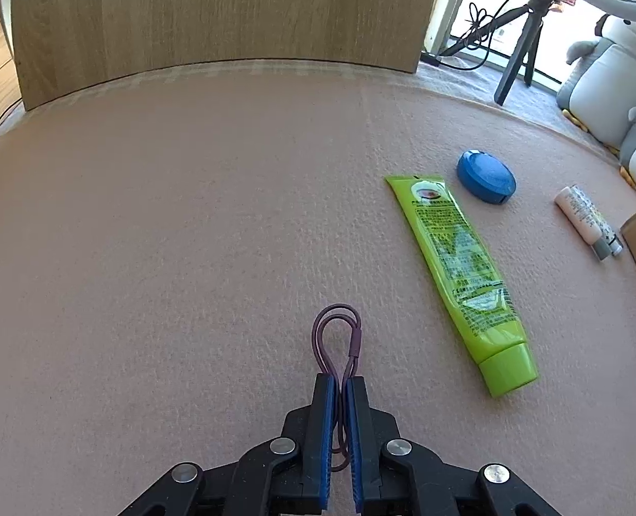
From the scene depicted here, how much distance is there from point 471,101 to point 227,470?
0.390 m

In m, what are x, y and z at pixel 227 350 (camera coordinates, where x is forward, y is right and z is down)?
(0.141, -0.043, 0.042)

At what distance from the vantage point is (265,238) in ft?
0.578

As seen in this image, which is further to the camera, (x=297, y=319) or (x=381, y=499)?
(x=297, y=319)

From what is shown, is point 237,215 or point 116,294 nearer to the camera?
point 116,294

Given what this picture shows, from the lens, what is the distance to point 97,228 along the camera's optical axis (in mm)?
173

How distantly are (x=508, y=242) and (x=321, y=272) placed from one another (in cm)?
13.5

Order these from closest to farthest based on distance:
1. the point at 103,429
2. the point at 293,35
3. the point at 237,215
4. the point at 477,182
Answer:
the point at 103,429 → the point at 237,215 → the point at 477,182 → the point at 293,35

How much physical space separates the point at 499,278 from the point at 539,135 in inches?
10.72

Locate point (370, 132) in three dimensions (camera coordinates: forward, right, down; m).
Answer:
(0.240, 0.041, -0.102)

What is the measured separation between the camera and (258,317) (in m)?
0.151

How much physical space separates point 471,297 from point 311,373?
9.1 centimetres

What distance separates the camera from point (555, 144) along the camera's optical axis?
0.972 ft

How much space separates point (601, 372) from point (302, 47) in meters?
0.417

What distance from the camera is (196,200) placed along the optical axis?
18.9cm

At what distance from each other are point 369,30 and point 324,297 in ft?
1.030

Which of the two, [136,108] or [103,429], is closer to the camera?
[103,429]

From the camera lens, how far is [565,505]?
0.097 m

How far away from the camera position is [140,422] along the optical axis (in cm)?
11.7

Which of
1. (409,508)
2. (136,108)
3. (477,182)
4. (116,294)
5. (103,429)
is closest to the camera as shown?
(409,508)

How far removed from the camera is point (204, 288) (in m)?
0.157

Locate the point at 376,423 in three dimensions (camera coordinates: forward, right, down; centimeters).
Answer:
(8.4, 1.7, 4.9)

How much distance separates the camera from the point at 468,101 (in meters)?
0.303
